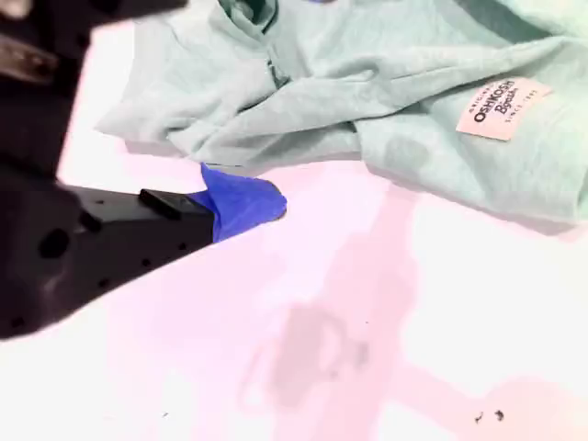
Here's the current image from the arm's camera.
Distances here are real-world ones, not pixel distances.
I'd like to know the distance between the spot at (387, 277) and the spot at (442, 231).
approximately 3.0 centimeters
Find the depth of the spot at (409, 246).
approximately 15.1 centimeters
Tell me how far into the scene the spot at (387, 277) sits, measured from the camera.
approximately 15.5 centimeters
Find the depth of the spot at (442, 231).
approximately 14.3 centimeters
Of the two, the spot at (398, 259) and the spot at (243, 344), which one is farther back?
the spot at (243, 344)
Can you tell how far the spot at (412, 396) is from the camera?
approximately 14.4 centimeters
